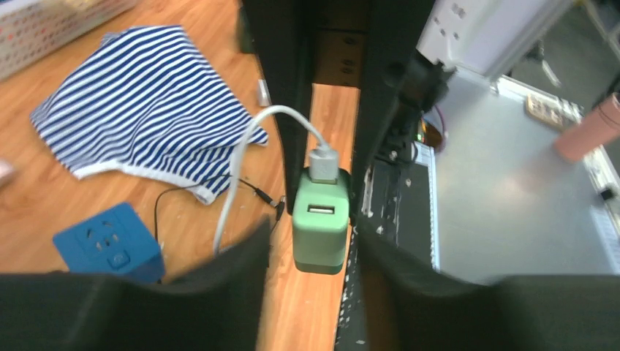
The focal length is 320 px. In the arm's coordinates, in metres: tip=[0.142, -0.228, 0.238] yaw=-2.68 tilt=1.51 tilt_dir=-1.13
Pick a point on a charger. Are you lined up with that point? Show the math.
Charger: at (322, 201)
Where the gripper would land if lowered vertically: (314, 218)
Offset right in the image ≈ 0.003 m
Offset up in the image ≈ 0.005 m
Image right, in the arm's axes = (cos(yaw), sin(yaw)) = (cos(-2.68), sin(-2.68)) = (-0.895, -0.445)
Image up, in the arm's axes = (-sin(yaw), cos(yaw)) = (0.445, -0.895)
Move = offset right × image right + offset up × image up = 0.003 × (-0.895, -0.445) + 0.005 × (0.445, -0.895) = (0.000, -0.006) m
Target = tip + move = (0.142, -0.228) + (0.000, -0.006) = (0.142, -0.234) m
Length of the move = √(0.000² + (-0.006)²) = 0.006 m
Lined up (within 0.02 m)? 0.006 < 0.02, so yes
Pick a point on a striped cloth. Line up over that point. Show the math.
Striped cloth: at (145, 117)
Where the gripper would land if lowered vertically: (314, 218)
Offset right in the image ≈ -0.181 m
Offset up in the image ≈ 0.229 m
Image right, in the arm's axes = (cos(yaw), sin(yaw)) = (cos(-2.68), sin(-2.68)) = (-0.895, -0.445)
Image up, in the arm's axes = (-sin(yaw), cos(yaw)) = (0.445, -0.895)
Move = offset right × image right + offset up × image up = -0.181 × (-0.895, -0.445) + 0.229 × (0.445, -0.895) = (0.264, -0.124) m
Target = tip + move = (0.142, -0.228) + (0.264, -0.124) = (0.406, -0.352) m
Length of the move = √(0.264² + (-0.124)²) = 0.292 m
Lined up before moving (within 0.02 m)? 0.292 ≥ 0.02, so no
